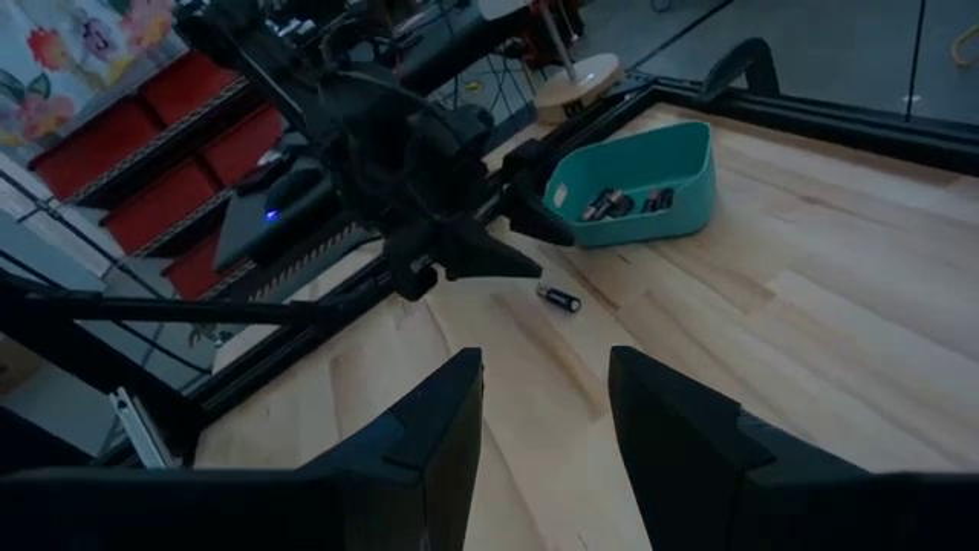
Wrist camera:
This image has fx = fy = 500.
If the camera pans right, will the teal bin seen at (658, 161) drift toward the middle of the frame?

yes

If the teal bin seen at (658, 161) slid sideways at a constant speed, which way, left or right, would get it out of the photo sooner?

right

